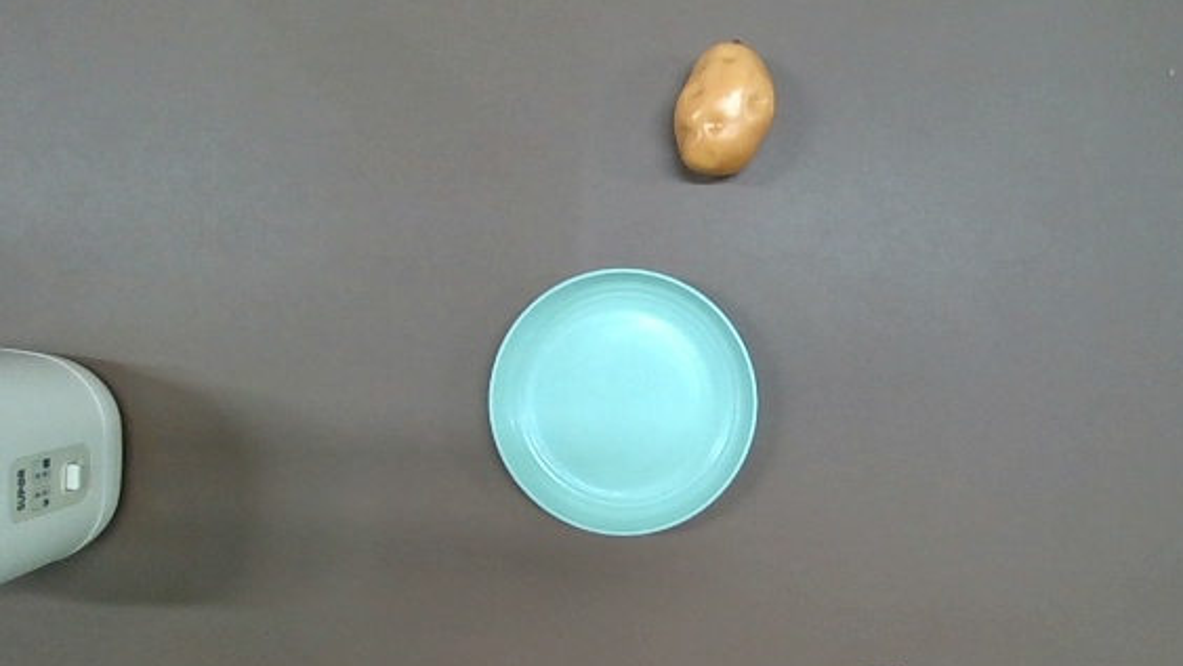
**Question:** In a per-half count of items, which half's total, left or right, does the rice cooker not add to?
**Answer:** Right.

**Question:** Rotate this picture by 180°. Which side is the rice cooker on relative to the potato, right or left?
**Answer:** Right.

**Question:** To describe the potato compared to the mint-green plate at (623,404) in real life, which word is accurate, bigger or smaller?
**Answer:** Smaller.

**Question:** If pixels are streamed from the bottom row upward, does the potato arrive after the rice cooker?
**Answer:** Yes.

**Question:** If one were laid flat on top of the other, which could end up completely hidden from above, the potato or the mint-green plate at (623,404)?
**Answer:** The potato.

